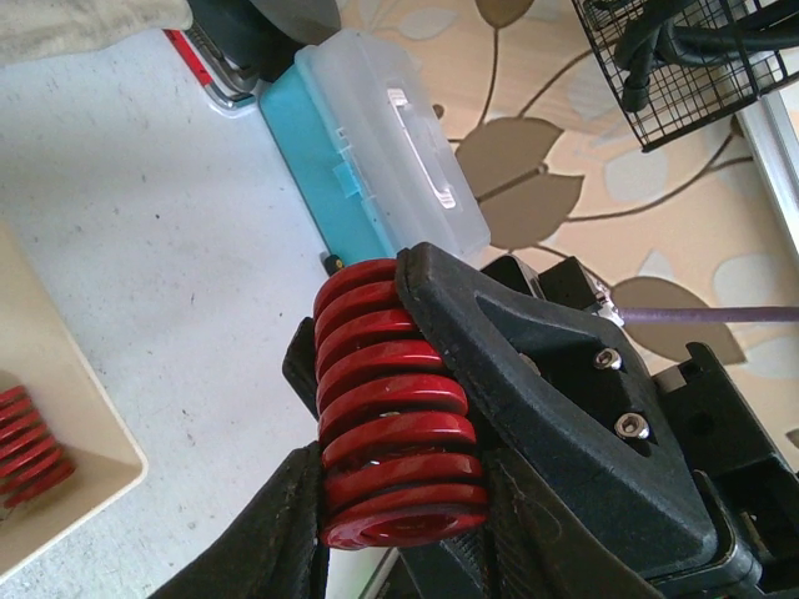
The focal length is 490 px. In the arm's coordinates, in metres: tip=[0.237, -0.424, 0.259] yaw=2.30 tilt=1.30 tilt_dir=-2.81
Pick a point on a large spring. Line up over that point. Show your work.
Large spring: at (390, 399)
Where the gripper would land: (410, 476)
Offset right in the image ≈ -0.017 m
Offset up in the image ≈ 0.008 m
Image right, in the arm's axes = (cos(yaw), sin(yaw)) = (cos(2.30), sin(2.30)) = (-0.666, 0.746)
Image up, in the arm's axes = (-sin(yaw), cos(yaw)) = (-0.746, -0.666)
Move = offset right · image right + offset up · image up = -0.017 · (-0.666, 0.746) + 0.008 · (-0.746, -0.666) = (0.005, -0.018) m
Goal = tip + move = (0.237, -0.424) + (0.005, -0.018) = (0.242, -0.442) m
Distance to move = √(0.005² + (-0.018)²) = 0.019 m
Lined up before the move (within 0.02 m)? 0.019 < 0.02, so yes
